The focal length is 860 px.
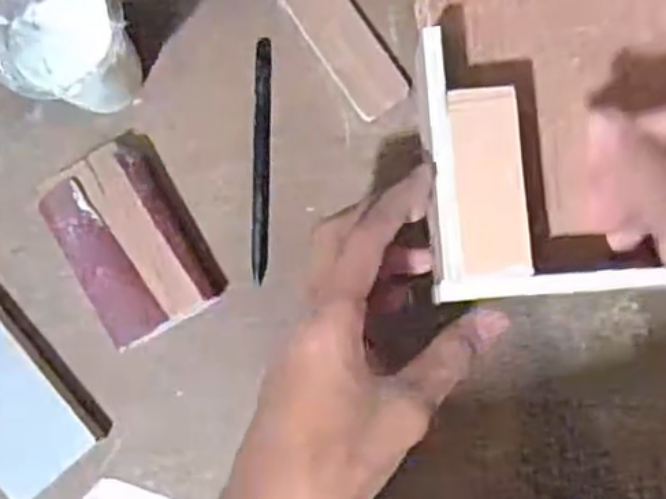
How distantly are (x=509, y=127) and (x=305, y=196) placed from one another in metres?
0.140

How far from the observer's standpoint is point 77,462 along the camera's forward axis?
19.24 inches

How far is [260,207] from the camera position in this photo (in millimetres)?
500

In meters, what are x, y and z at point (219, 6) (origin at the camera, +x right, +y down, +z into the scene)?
(-0.067, -0.141, 0.508)

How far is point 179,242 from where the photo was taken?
1.585ft

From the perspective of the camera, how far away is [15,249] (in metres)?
0.495

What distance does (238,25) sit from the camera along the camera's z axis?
0.506 metres

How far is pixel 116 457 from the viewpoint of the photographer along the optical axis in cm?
49.7

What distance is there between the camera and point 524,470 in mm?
494

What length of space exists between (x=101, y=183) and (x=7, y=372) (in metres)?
0.123

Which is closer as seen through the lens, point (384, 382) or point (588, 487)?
point (384, 382)

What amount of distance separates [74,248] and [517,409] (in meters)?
0.267

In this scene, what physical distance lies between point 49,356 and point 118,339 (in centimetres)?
4.3

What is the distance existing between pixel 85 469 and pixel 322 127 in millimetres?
243

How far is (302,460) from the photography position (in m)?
0.339

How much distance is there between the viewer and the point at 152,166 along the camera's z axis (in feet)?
1.627

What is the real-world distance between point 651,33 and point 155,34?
0.269 m

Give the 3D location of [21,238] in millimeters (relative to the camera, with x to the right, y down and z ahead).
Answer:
(-184, -6, 496)

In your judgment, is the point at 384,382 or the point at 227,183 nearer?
the point at 384,382

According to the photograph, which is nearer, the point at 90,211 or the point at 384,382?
the point at 384,382

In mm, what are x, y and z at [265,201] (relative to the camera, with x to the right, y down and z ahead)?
(-40, -27, 501)
